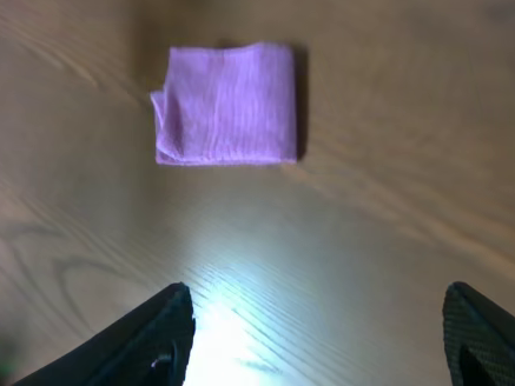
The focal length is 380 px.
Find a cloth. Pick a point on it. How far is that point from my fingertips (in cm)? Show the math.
Where the fingertips would meet: at (311, 312), depth ≈ 9.5 cm
Cloth: at (225, 99), depth ≈ 40.2 cm
Ahead = object depth - fingertip depth = 40.2 - 9.5 = 30.7 cm
Right of the fingertips ≈ -9.1 cm
Down from the fingertips ≈ -11.2 cm
Distance = sqrt(ahead^2 + right^2 + down^2) = sqrt(30.7^2 + (-9.1)^2 + (-11.2)^2) = 33.9 cm
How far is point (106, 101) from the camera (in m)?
0.482
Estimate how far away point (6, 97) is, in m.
0.519
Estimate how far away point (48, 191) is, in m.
0.478
